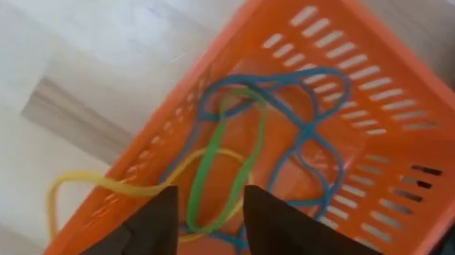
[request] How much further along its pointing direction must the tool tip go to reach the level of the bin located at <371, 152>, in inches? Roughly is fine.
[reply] approx. 2in
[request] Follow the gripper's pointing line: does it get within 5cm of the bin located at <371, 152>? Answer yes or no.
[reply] no
